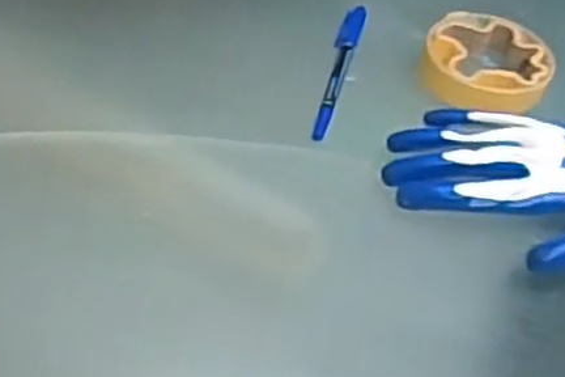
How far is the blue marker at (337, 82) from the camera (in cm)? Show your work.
Edges: (360, 5), (312, 141)
Actual size across the view ≈ 9.6 cm
Size in pixels = √((360 - 312)² + (141 - 5)²) = 144 px
Focal length ≈ 830 px
Distance = focal length · actual size / size in pixels = 830 · 9.6 / 144 = 55.3 cm
